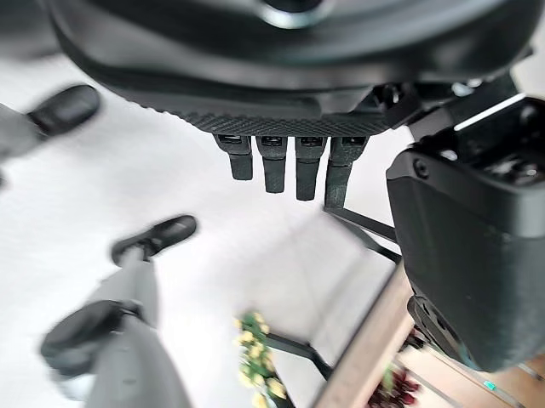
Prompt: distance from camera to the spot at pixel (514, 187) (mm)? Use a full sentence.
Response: In camera coordinates, the spot at pixel (514, 187) has a depth of 47 mm.

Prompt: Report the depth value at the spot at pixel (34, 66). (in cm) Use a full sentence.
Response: Along the camera's viewing axis, the spot at pixel (34, 66) is 43.5 cm out.

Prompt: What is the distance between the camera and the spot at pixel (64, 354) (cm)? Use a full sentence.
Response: From the lens, the spot at pixel (64, 354) is about 23.5 cm away.

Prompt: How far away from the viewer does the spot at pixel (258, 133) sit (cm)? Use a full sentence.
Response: The z-distance from the camera to the spot at pixel (258, 133) is 9.8 cm.

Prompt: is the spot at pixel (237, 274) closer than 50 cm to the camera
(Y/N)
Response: N.

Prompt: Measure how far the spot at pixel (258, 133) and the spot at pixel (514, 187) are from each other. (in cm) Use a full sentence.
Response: The estimated distance from the spot at pixel (514, 187) to the spot at pixel (258, 133) is 7.7 cm.

